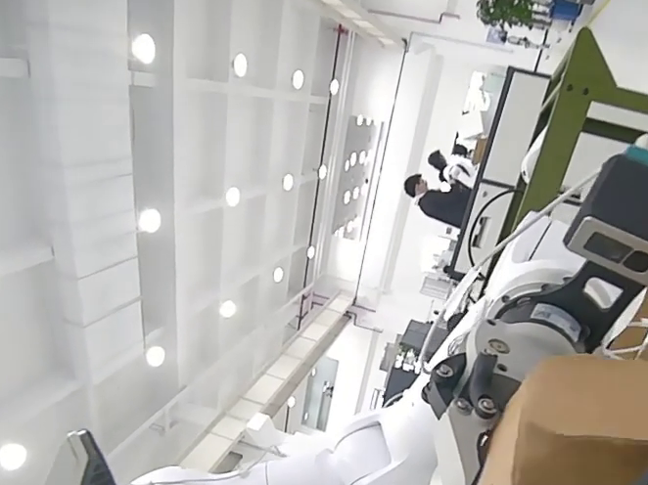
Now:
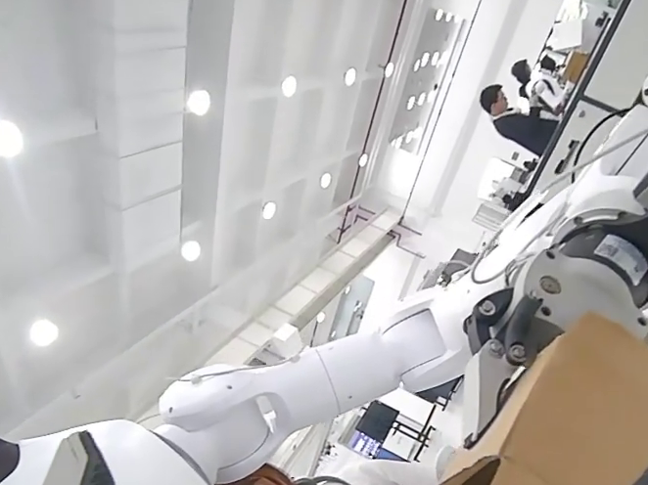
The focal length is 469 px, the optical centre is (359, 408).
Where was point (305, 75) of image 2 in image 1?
[247, 185]
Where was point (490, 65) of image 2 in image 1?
[412, 156]
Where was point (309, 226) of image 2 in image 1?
[269, 317]
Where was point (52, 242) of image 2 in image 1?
[15, 366]
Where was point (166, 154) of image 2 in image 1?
[123, 270]
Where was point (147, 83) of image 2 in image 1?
[98, 210]
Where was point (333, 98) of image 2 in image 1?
[275, 202]
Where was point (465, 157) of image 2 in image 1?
[404, 238]
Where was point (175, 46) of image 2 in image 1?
[122, 174]
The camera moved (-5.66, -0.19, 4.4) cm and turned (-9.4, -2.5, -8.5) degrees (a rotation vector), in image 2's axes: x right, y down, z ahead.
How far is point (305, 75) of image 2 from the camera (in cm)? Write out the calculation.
Same point in image 1: (247, 185)
Lens distortion: too large to triangulate
Estimated depth ≈ 517.5 cm
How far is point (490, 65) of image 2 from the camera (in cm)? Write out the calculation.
Same point in image 1: (412, 156)
Lens distortion: too large to triangulate
Estimated depth ≈ 561.8 cm
